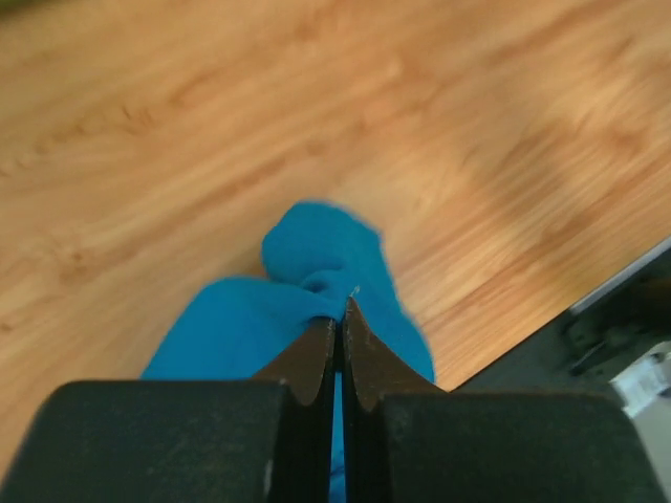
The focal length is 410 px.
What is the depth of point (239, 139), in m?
0.369
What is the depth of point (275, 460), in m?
0.033
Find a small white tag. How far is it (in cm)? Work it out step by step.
Pixel: (642, 381)
Endpoints: (626, 369), (652, 401)
Span in the image = √((652 - 626)² + (401 - 369)²) = 41 px
Physical span ≈ 4.4 cm
Distance = focal length × physical span / span in the image = 410 × 4.4 / 41 = 44.0 cm
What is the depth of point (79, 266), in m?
0.341
